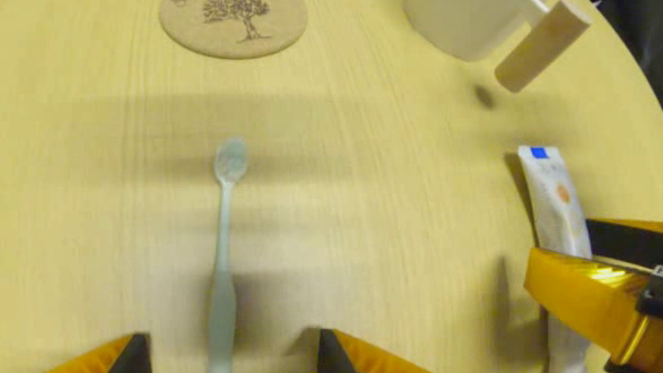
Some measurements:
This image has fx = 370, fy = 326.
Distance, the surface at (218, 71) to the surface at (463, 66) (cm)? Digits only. 17.7
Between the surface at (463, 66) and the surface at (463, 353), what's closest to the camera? surface at (463, 353)
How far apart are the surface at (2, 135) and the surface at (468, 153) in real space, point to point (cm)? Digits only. 27.2
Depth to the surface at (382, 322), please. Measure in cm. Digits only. 16.6
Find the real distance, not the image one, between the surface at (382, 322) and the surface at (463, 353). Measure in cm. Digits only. 6.1
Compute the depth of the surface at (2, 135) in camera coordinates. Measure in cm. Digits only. 13.1
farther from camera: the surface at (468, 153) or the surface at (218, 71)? surface at (468, 153)
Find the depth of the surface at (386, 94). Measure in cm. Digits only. 21.1
